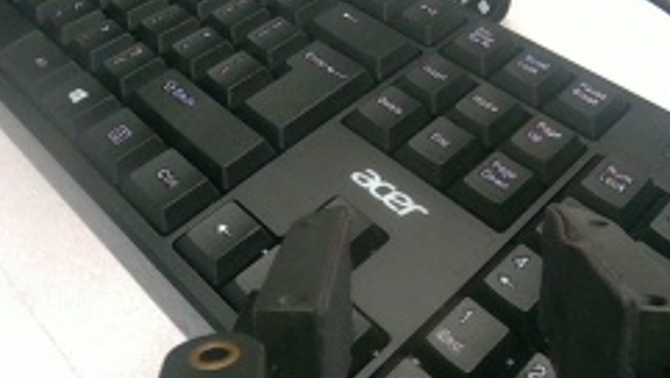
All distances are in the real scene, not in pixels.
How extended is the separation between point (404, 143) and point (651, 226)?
0.066 m

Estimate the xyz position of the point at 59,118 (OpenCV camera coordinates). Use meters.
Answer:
(-0.078, -0.020, 0.183)

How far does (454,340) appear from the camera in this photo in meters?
0.122

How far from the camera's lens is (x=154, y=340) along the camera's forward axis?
0.152 meters

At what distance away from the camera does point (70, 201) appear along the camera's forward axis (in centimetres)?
18.5

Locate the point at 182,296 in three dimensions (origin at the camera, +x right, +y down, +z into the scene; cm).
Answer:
(-3.7, 2.6, 15.1)

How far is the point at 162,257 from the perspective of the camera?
15.1cm

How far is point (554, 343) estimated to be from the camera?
8.9 cm

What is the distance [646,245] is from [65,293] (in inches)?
5.76

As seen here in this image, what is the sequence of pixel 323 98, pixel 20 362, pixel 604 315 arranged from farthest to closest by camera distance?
1. pixel 323 98
2. pixel 20 362
3. pixel 604 315

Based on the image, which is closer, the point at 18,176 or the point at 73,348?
the point at 73,348

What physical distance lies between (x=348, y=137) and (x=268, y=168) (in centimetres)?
2.4

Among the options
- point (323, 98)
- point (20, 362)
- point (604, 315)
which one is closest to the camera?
point (604, 315)

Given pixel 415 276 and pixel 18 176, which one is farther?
pixel 18 176

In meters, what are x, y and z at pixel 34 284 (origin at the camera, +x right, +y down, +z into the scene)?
(-0.079, 0.026, 0.167)

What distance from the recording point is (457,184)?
15.1cm

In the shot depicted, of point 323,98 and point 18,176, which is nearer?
point 323,98

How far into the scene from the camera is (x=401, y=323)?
130 millimetres

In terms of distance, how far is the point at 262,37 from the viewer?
19.3cm

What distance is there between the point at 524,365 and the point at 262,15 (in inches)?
5.52

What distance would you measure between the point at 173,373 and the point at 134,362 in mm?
90

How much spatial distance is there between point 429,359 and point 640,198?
67 millimetres

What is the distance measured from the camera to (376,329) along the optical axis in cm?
12.9
